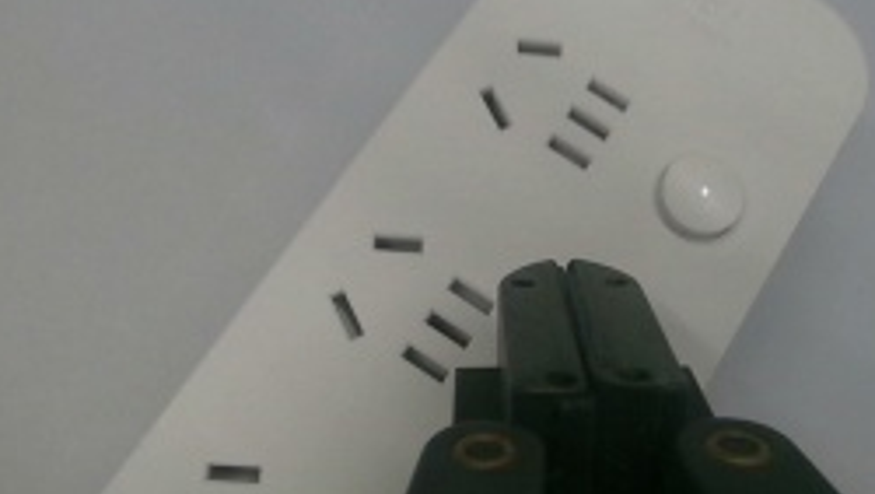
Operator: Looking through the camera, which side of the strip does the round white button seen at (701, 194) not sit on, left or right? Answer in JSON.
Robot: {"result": "left"}
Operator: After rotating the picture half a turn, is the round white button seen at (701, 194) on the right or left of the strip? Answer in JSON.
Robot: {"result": "left"}
